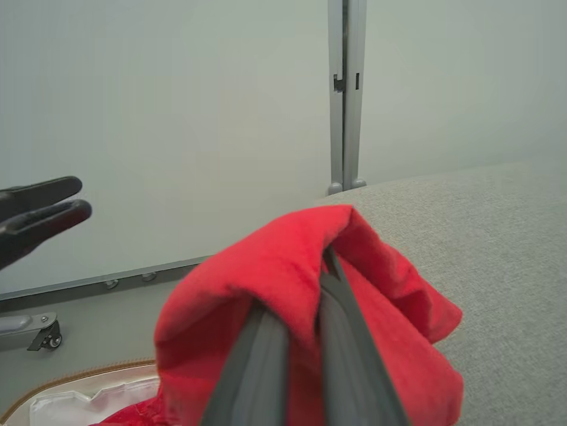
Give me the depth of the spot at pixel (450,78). About 68 centimeters
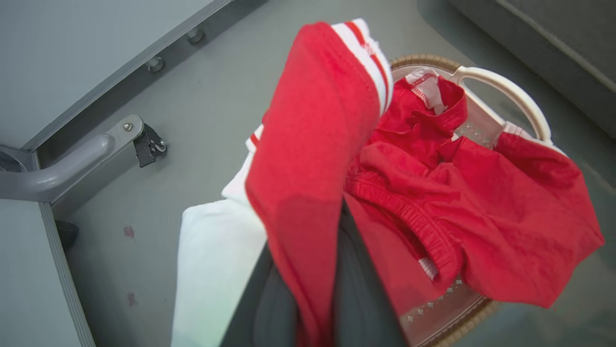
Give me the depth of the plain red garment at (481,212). About 18 centimeters
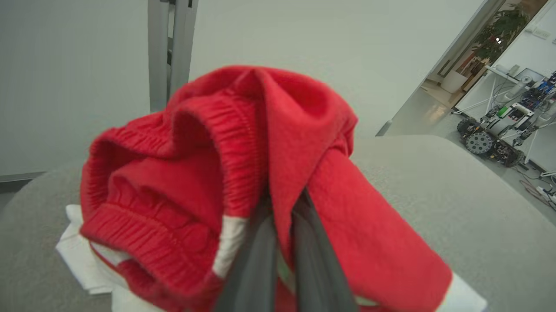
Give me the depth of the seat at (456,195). About 40 centimeters
